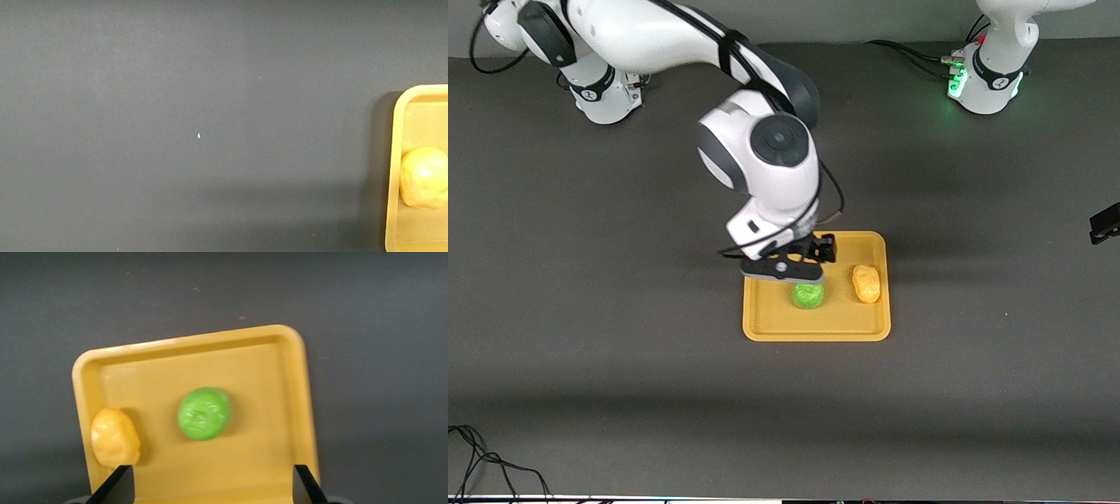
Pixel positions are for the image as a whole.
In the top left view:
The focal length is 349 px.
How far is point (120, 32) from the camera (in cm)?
50.2
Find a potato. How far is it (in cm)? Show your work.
Position in the image: (426, 176)
Endpoints: (426, 146), (426, 208)
Size in the image = 208 - 146 = 62 px
Real size ≈ 8.7 cm
Distance from the camera = focal length * real size / size in the image = 349 * 8.7 / 62 = 49.0 cm
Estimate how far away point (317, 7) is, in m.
0.493
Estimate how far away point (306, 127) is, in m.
0.519
